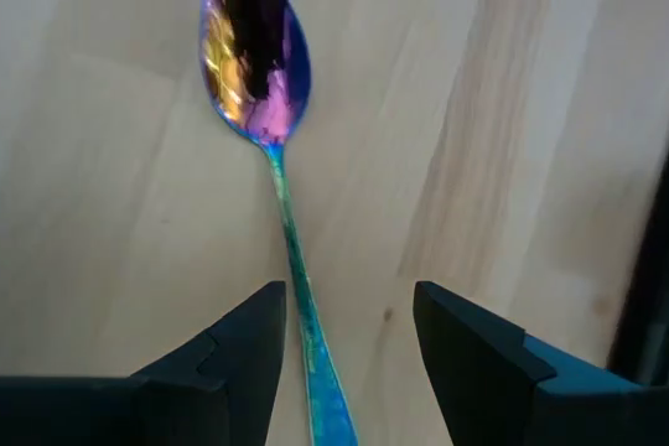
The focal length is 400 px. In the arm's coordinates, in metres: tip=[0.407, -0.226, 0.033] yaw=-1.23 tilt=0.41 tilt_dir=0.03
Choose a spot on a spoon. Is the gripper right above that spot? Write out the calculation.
Spoon: at (255, 68)
Spot straight below the gripper: (325, 282)
Offset right in the picture: about -0.027 m
Offset up in the picture: about 0.074 m
Picture right, in the arm's axes = (cos(yaw), sin(yaw)) = (cos(-1.23), sin(-1.23)) = (0.334, -0.942)
Picture up, in the arm's axes = (-sin(yaw), cos(yaw)) = (0.942, 0.334)
Move = offset right * picture right + offset up * picture up = -0.027 * (0.334, -0.942) + 0.074 * (0.942, 0.334) = (0.061, 0.050) m
New position = tip + move = (0.407, -0.226) + (0.061, 0.050) = (0.468, -0.176) m
Length of the move = sqrt(0.061^2 + 0.050^2) = 0.079 m
Lined up (within 0.02 m)? 0.079 >= 0.02, so no
